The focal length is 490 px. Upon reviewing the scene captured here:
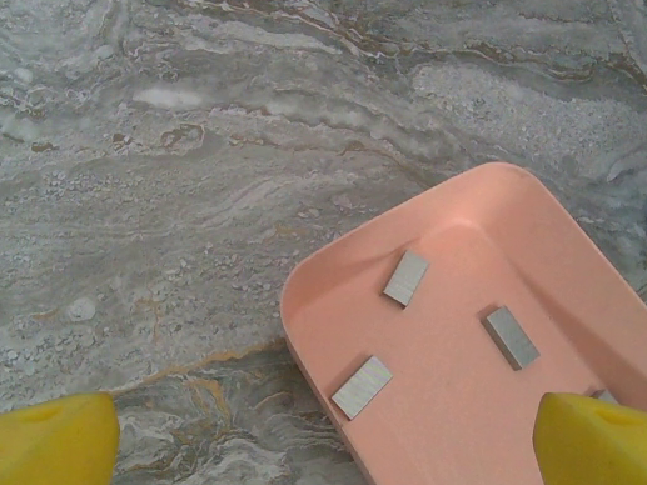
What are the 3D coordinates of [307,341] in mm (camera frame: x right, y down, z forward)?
(-7, 43, 211)

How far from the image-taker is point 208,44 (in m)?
0.268

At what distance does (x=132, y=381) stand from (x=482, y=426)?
0.480ft

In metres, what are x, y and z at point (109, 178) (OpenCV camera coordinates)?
(-0.099, -0.030, 0.226)

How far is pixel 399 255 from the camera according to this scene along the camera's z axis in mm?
234

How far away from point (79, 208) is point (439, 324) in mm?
171

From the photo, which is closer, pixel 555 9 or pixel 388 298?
pixel 388 298

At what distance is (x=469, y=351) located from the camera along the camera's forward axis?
222 mm

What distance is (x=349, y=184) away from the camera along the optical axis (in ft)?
0.813

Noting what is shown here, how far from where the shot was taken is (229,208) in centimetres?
23.1

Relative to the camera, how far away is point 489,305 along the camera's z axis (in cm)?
23.3

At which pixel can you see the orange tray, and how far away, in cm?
(563, 313), 23.1 cm

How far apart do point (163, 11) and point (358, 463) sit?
252 mm

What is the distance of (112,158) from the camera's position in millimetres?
231

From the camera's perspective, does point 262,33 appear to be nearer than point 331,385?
No

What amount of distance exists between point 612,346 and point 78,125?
26.8 cm

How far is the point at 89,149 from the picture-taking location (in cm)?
23.0

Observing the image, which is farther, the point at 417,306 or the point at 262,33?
the point at 262,33
